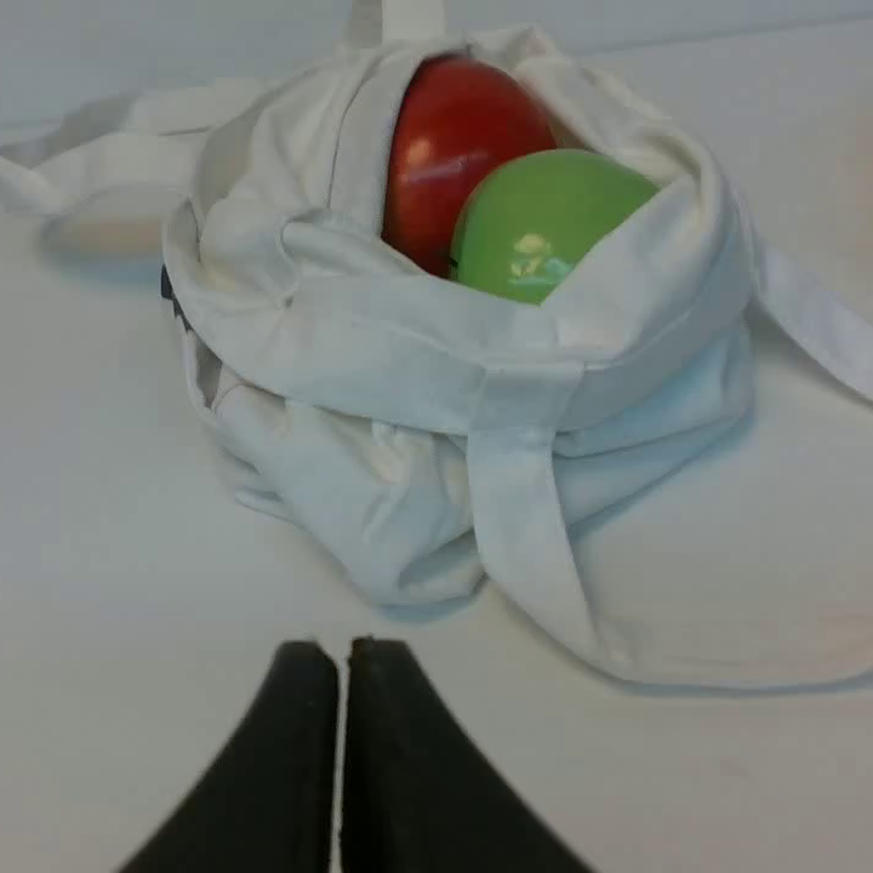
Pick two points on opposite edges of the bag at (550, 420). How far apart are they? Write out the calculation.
True span ≈ 14.3 cm
Edges: (416, 603), (728, 182)
Span in pixels = √((728 − 416)² + (603 − 182)²) = 524 px
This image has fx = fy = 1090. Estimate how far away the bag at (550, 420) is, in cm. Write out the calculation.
Depth = focal length × true span ÷ span in pixels = 1090 × 14.3 ÷ 524 = 29.7 cm
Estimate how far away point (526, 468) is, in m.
0.284
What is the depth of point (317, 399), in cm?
29.2
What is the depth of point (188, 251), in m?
0.341
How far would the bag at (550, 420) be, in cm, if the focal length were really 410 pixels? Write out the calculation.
Depth = focal length × true span ÷ span in pixels = 410 × 14.3 ÷ 524 = 11.2 cm
